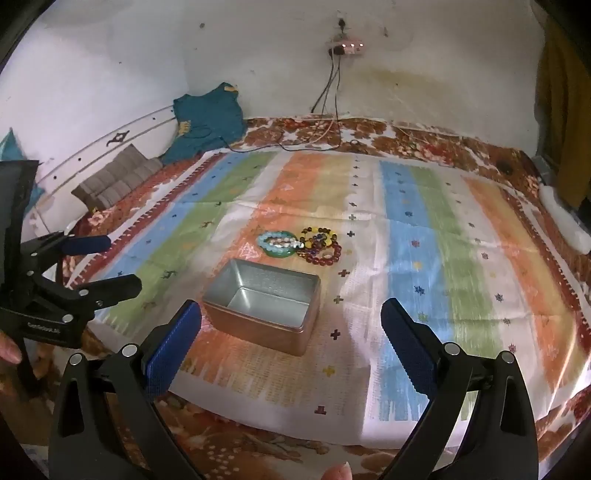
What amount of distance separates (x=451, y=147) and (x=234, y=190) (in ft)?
3.07

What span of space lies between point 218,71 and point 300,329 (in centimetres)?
142.6

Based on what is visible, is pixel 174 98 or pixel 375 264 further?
pixel 174 98

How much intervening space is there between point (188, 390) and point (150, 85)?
4.506ft

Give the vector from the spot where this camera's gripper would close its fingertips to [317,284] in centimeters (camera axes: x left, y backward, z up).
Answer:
(-2.9, -16.4, -1.9)

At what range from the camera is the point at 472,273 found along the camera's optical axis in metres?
0.35

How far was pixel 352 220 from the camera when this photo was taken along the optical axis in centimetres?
48.9

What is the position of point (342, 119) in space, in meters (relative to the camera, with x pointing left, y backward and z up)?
(-0.240, -1.001, 0.611)

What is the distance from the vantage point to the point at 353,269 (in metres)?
0.39

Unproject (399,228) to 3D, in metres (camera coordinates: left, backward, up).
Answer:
(-0.225, -0.455, 0.028)

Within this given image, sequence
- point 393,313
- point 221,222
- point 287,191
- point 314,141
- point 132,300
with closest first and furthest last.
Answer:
point 393,313 < point 132,300 < point 221,222 < point 287,191 < point 314,141

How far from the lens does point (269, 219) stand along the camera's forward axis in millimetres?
516

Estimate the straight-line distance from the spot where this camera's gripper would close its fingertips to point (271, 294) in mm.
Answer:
238

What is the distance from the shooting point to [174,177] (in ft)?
2.52

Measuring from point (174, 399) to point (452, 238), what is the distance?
1.959 ft

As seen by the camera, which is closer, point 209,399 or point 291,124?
point 209,399

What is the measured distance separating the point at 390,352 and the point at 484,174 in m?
0.90

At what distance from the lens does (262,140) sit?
95.8 cm

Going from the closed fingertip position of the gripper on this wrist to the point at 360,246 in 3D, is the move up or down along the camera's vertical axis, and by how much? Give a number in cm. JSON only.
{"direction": "up", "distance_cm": 2.7}

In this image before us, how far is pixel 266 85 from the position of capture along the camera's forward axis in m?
1.02

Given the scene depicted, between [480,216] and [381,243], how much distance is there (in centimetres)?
36.8

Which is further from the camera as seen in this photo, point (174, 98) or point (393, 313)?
point (174, 98)

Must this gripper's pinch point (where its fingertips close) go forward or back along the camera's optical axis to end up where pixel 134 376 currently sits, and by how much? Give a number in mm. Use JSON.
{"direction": "back", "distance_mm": 79}

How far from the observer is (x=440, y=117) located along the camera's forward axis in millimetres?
833

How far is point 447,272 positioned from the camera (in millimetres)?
364

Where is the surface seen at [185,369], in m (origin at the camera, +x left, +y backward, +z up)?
(0.149, -0.249, -0.174)

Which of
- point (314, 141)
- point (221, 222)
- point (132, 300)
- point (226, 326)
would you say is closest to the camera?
point (226, 326)
